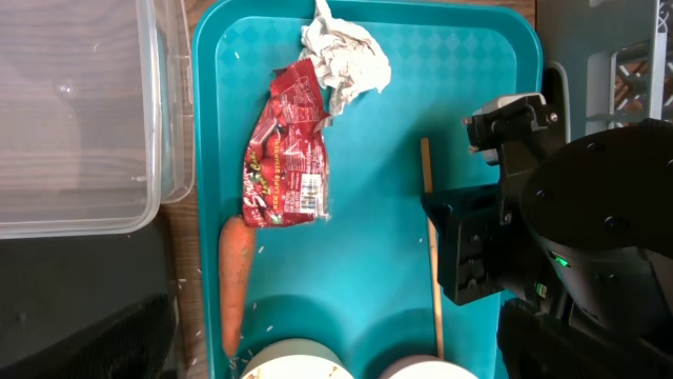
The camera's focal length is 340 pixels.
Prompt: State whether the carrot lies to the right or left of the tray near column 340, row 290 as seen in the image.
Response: left

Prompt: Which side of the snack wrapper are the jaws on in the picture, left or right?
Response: right

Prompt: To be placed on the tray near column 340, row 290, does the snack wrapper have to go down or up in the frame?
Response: down

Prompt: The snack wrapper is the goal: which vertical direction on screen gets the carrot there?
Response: up

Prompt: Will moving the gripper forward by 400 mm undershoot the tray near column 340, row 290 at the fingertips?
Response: No.

